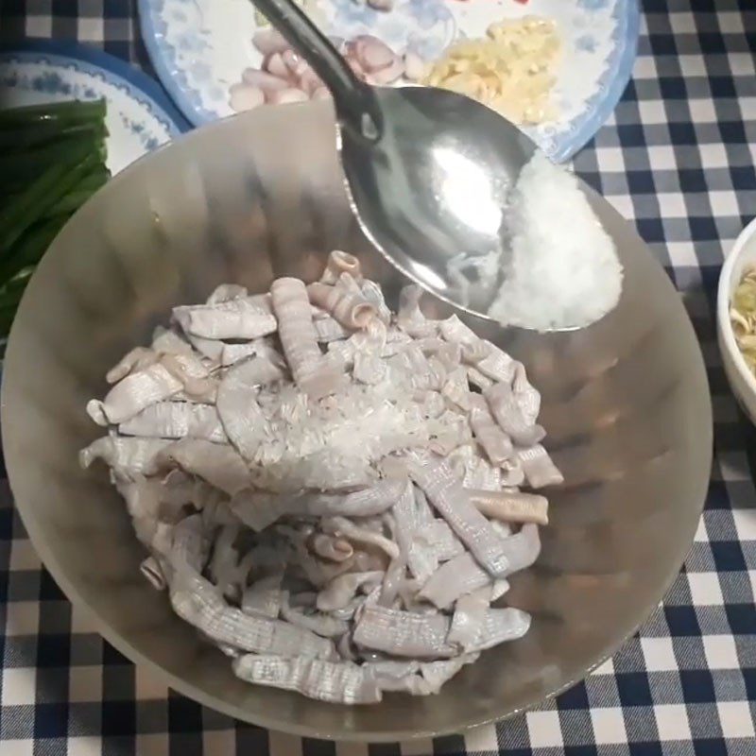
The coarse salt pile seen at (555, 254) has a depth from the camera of 31.2 cm.
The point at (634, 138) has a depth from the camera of 40.8 cm.
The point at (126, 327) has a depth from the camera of 34.0 cm.
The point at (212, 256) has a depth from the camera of 35.0 cm.
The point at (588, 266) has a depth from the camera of 31.5 cm.
